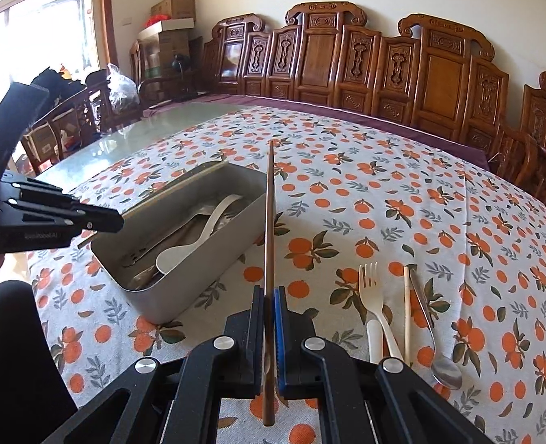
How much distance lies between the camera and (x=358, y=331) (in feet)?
0.644

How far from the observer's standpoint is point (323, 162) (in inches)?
17.57

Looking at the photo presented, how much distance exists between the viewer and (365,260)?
261mm

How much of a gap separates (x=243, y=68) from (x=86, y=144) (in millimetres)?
1158

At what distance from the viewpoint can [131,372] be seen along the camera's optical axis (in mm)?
58

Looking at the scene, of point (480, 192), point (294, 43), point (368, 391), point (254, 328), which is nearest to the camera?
point (368, 391)

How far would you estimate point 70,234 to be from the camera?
0.130 metres

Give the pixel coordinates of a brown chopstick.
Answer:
(270, 219)

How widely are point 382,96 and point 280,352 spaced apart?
4.452ft

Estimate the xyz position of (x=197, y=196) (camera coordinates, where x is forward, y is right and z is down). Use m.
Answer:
(0.341, -0.107, -0.037)

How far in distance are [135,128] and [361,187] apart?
0.771 m

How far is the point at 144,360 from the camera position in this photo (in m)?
0.065

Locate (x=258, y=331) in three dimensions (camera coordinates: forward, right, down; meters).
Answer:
(0.087, -0.005, 0.041)

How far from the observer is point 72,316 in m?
0.198

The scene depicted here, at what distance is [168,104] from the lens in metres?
1.511

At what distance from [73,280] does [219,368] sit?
11.60 inches

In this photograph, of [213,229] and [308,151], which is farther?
[308,151]

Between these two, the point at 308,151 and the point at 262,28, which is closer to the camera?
the point at 308,151
